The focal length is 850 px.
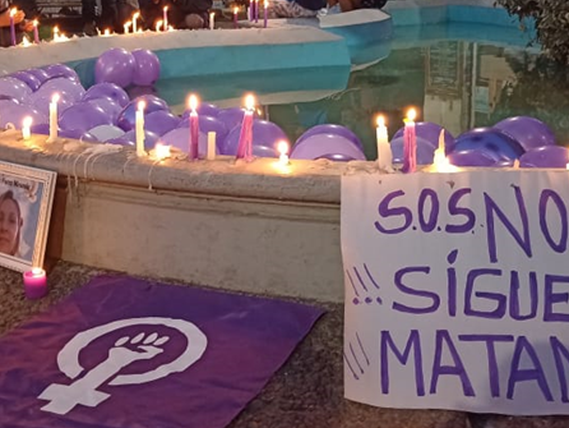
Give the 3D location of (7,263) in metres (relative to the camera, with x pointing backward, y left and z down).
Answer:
(-3.44, 1.14, 0.20)

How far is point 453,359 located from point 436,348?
0.19 ft

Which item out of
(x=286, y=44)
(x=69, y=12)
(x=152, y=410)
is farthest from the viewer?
(x=69, y=12)

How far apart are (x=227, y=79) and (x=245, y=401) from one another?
249 inches

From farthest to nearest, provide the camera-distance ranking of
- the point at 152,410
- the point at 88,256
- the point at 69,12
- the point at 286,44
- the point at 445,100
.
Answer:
the point at 69,12, the point at 286,44, the point at 445,100, the point at 88,256, the point at 152,410

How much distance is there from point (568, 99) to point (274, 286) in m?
4.95

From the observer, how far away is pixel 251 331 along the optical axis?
2.93m

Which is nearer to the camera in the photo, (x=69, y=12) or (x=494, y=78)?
(x=494, y=78)

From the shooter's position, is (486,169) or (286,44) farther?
(286,44)

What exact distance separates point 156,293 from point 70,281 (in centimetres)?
41

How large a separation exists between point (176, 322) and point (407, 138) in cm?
102

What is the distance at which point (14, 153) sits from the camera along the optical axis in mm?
3467

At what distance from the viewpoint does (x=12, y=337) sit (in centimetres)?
292

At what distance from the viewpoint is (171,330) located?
116 inches

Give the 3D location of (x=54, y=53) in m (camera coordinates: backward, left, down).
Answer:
(-7.38, 2.06, -1.44)

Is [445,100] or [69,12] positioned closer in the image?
[445,100]

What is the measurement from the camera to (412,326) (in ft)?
8.82

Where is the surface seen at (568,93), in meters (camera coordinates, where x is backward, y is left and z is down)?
(-7.52, -2.48, -1.06)

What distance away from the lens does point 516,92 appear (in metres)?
7.64

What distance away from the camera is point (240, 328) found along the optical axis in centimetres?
295

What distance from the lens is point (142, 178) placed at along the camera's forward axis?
3.17m

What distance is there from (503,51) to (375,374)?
879 centimetres

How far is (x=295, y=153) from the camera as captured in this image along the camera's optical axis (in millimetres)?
3690
